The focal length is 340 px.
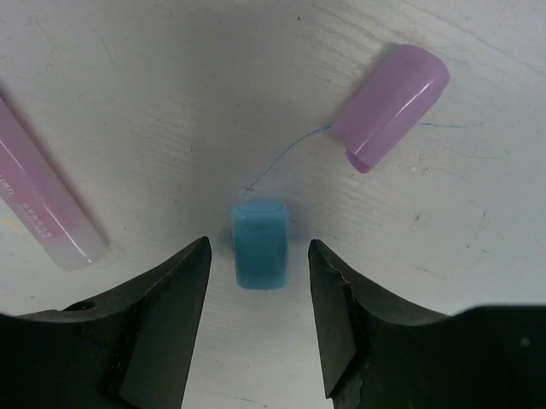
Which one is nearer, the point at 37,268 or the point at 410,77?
the point at 410,77

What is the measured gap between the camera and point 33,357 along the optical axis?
1.76 inches

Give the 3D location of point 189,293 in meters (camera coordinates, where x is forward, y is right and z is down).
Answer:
(0.113, -0.028, 0.028)

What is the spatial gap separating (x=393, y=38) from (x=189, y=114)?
80 mm

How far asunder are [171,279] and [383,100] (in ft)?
0.29

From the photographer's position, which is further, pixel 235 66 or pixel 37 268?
pixel 37 268

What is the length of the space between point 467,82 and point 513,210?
0.216 feet

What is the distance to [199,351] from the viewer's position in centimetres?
19.3

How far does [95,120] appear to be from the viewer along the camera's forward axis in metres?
0.13

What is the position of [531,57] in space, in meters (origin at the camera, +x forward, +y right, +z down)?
(0.120, 0.094, -0.055)

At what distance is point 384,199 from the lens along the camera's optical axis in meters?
0.15

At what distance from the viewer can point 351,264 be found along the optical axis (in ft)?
0.54

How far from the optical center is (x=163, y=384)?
8.7 cm

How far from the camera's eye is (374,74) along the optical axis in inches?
4.81

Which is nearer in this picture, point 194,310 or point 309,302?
point 194,310

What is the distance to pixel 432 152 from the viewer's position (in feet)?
0.45

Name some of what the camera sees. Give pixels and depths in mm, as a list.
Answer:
- purple cap [392,106]: 111 mm
- small blue cap [260,231]: 138 mm

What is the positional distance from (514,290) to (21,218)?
0.24 metres
